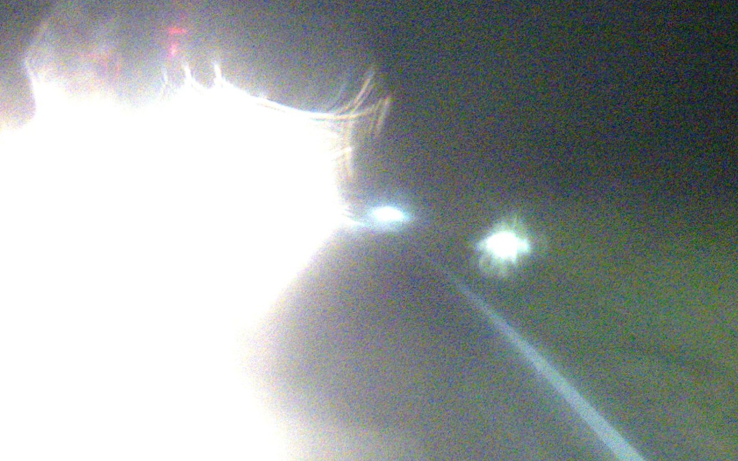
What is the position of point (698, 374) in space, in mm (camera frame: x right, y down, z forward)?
(2554, 1107, 15560)

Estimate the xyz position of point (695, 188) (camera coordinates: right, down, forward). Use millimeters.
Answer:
(5235, -667, 32152)

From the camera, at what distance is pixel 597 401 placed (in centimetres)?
1451

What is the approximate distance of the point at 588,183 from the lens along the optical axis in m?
45.7

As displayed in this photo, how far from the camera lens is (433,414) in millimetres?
13690

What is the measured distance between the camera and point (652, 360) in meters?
17.5

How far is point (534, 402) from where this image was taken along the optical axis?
1478cm

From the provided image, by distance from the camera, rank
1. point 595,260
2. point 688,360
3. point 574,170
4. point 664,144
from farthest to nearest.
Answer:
point 574,170, point 664,144, point 595,260, point 688,360

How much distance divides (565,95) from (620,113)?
10617 millimetres

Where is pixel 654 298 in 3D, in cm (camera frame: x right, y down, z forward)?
(351, 84, 2474)

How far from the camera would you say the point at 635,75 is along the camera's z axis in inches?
1867

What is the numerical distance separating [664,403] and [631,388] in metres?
1.16

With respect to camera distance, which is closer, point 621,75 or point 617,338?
point 617,338

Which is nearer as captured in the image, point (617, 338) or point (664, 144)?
point (617, 338)

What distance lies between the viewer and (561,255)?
36.4 metres

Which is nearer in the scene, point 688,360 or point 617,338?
point 688,360

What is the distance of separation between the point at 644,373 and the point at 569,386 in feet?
3.99

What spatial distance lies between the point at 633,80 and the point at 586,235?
10374 millimetres

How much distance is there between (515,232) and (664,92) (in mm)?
10356

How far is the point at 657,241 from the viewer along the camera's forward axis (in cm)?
3133

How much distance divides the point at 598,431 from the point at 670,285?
41.5 ft

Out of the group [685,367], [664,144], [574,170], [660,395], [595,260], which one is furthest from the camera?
[574,170]

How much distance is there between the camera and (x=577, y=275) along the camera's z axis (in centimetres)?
3187
